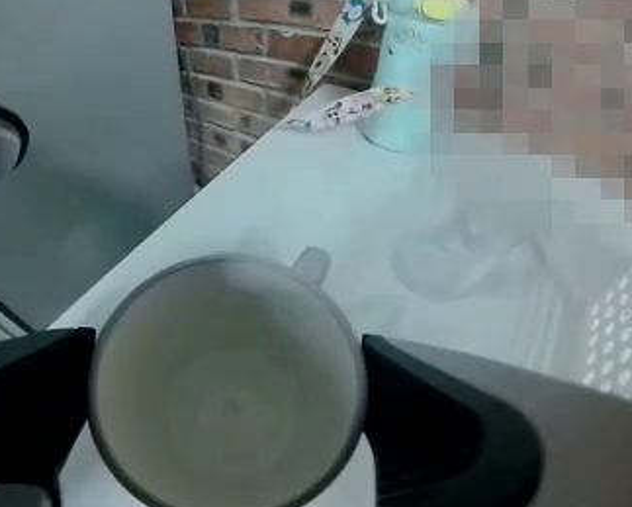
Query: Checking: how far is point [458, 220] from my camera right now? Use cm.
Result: The depth is 27.9 cm.
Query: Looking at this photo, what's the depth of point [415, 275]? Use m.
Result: Approximately 0.232 m.
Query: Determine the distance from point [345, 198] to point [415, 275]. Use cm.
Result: That's roughly 9.0 cm.
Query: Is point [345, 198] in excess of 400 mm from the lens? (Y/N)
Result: N
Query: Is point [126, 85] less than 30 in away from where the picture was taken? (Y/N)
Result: Y
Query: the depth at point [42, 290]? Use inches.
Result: It's about 13.9 in away.
